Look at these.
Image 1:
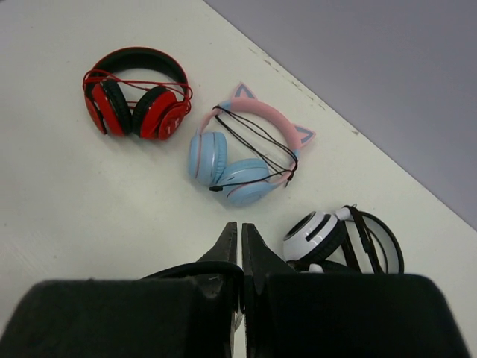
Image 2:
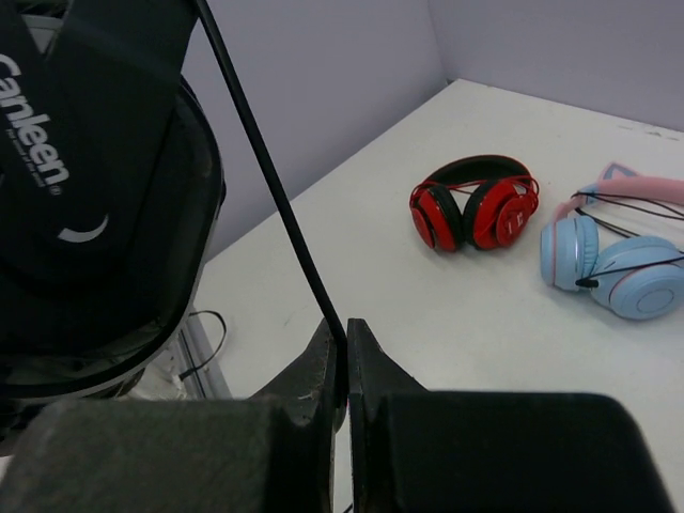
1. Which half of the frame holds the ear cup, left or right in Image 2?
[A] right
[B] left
[A] right
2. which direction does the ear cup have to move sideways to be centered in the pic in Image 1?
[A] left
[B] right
[B] right
